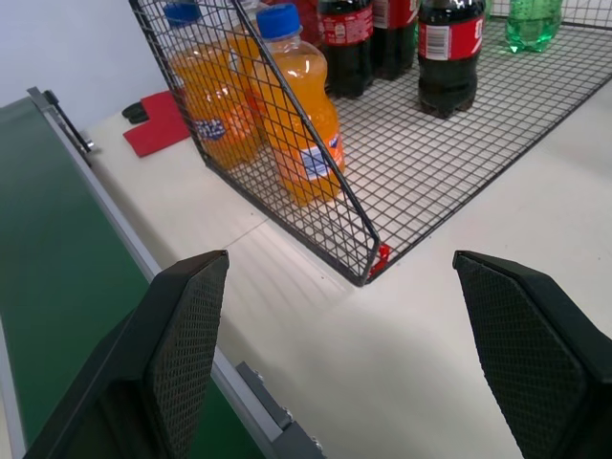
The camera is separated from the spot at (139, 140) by 49 cm.
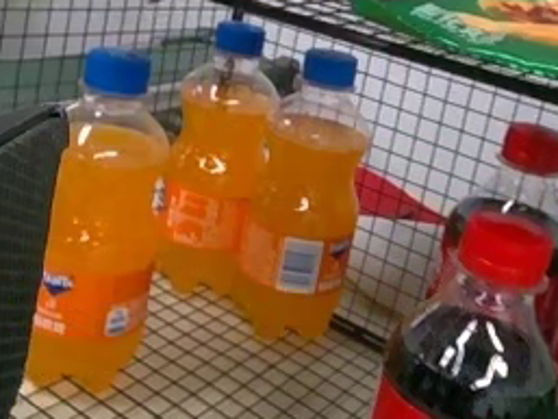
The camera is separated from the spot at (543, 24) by 28 cm.
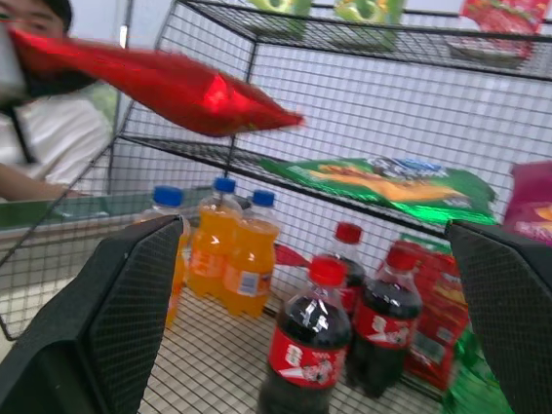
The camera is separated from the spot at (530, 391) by 7 cm.
